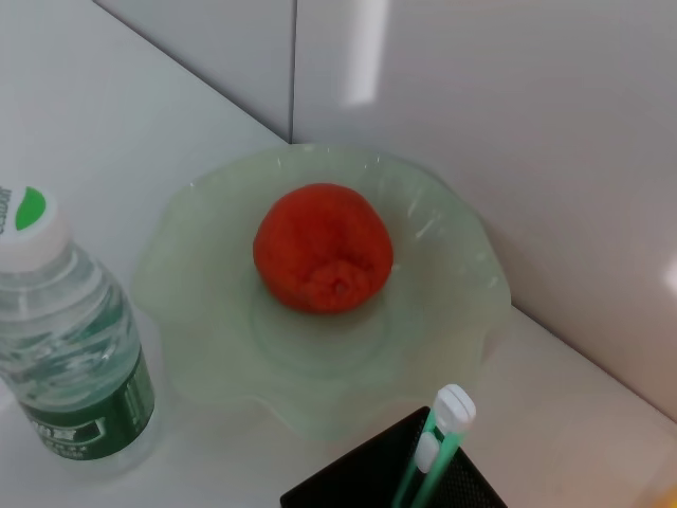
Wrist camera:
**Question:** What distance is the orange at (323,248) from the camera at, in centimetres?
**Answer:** Roughly 39 cm from the viewpoint.

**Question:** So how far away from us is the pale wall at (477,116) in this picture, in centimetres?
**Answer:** It's roughly 39 cm from the lens.

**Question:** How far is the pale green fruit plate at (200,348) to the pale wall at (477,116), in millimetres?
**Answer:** ~222 mm

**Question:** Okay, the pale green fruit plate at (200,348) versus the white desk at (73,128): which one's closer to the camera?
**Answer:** The pale green fruit plate, I think.

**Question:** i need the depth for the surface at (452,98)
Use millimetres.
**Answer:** I'd estimate 402 mm.

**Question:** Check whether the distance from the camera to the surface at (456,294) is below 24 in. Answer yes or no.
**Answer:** yes

